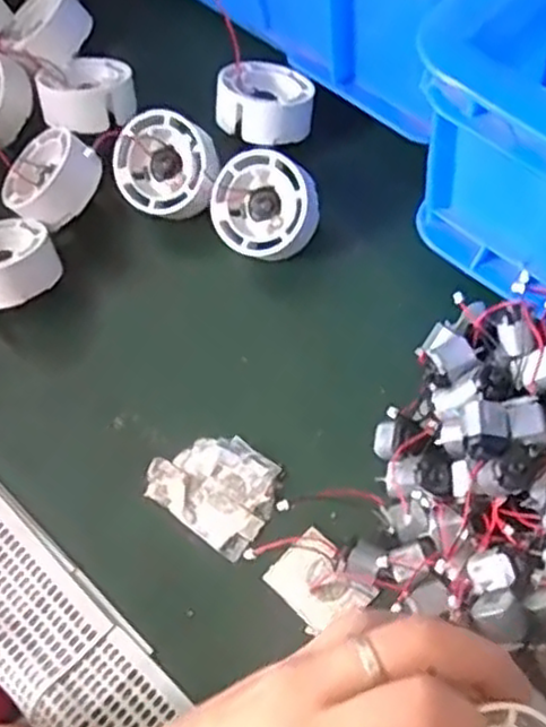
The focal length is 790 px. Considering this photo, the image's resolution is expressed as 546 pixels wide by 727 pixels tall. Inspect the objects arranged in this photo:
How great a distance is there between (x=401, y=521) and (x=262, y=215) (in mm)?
186

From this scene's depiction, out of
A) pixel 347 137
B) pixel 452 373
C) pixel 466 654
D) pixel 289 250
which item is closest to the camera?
pixel 466 654

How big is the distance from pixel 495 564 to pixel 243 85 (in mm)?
303

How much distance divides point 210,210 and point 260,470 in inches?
5.72

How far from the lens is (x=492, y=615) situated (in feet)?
1.013

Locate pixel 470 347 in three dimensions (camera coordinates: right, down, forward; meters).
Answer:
(0.092, -0.007, 0.361)

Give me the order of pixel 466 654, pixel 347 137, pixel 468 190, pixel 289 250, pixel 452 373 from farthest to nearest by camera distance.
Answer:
pixel 347 137 > pixel 289 250 > pixel 468 190 > pixel 452 373 > pixel 466 654

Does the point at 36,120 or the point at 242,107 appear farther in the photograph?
the point at 36,120

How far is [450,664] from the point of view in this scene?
9.81 inches

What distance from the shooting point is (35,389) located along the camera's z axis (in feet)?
1.500

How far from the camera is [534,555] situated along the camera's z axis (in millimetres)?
319

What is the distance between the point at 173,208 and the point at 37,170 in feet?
0.294

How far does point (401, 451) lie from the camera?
0.372 meters

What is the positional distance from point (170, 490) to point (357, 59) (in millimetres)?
257

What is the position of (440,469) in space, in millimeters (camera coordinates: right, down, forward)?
(75, 48, 346)

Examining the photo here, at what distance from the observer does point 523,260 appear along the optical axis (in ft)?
1.266

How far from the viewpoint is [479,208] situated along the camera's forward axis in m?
0.397

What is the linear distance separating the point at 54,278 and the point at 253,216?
114 mm

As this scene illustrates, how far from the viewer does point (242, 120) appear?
453 mm

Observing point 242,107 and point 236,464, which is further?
point 242,107

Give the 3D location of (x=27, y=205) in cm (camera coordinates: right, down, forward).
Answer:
(-13.4, -8.6, 45.8)

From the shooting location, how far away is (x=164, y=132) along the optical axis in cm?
45.5

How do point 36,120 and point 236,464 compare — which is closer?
point 236,464
